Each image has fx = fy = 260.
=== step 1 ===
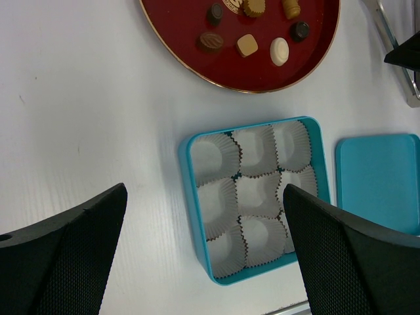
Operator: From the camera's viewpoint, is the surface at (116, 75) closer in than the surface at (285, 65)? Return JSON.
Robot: {"result": true}
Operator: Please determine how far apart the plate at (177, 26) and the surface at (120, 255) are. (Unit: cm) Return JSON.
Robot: {"result_cm": 30.0}
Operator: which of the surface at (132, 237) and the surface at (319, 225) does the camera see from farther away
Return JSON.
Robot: {"result": "surface at (132, 237)"}
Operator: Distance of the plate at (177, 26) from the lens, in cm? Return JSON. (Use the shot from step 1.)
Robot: {"result_cm": 32.9}
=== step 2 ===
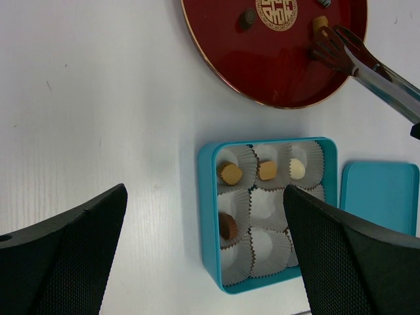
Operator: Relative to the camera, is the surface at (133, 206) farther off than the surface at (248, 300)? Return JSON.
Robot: {"result": false}
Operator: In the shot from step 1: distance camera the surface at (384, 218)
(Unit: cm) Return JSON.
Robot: {"result_cm": 44.6}
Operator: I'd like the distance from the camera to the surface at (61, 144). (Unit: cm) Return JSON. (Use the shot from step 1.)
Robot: {"result_cm": 29.8}
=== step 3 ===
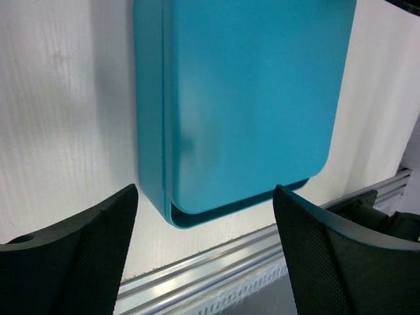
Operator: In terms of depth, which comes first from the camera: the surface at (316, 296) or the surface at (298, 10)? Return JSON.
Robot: {"result": "surface at (316, 296)"}
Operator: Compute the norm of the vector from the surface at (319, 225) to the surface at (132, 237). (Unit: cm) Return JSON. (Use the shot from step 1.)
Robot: {"result_cm": 27.2}
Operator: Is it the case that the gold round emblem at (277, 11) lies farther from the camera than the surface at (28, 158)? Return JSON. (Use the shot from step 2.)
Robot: {"result": true}
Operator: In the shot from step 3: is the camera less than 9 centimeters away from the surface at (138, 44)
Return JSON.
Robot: {"result": false}
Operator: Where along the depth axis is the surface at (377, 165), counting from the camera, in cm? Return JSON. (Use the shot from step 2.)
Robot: {"result_cm": 45.3}
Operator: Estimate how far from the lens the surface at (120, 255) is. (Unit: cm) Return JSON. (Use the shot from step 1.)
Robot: {"result_cm": 32.1}
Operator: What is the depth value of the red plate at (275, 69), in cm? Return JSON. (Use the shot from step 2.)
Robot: {"result_cm": 36.7}
